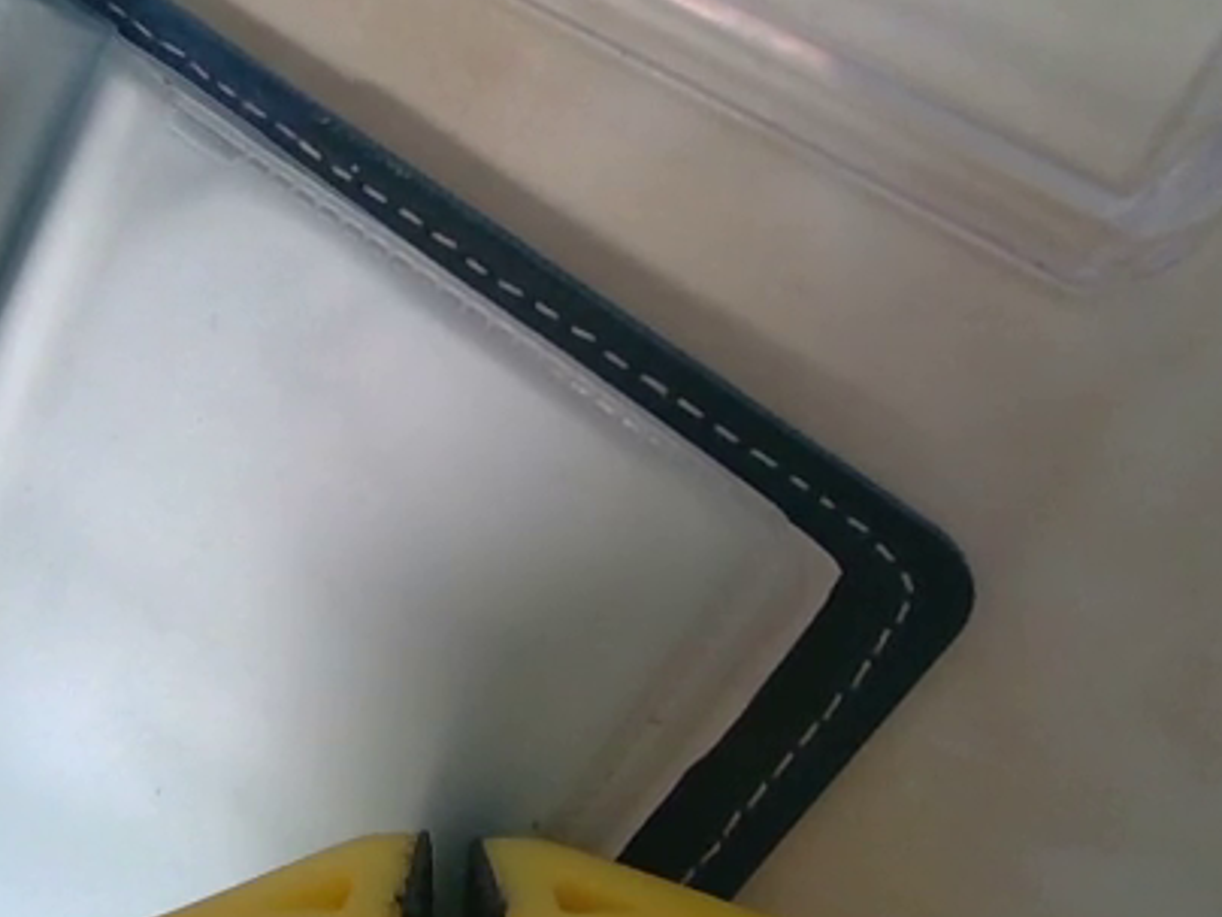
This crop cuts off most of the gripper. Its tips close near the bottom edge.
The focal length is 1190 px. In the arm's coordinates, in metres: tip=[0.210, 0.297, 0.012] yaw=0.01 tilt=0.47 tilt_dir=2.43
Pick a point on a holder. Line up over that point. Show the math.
Holder: pixel (270, 582)
Spot straight below the gripper: (466, 882)
Gap right in the image ≈ -0.017 m
Gap up in the image ≈ 0.023 m
Image right, in the arm's axes = (cos(yaw), sin(yaw)) = (cos(0.01), sin(0.01)) = (1.000, 0.010)
Image up, in the arm's axes = (-sin(yaw), cos(yaw)) = (-0.010, 1.000)
Move = gap right × image right + gap up × image up = -0.017 × (1.000, 0.010) + 0.023 × (-0.010, 1.000) = (-0.017, 0.023) m
Goal = tip + move = (0.210, 0.297) + (-0.017, 0.023) = (0.193, 0.320) m
Distance to move = √((-0.017)² + 0.023²) = 0.029 m
Lined up to begin with (within 0.02 m)? 0.029 ≥ 0.02, so no
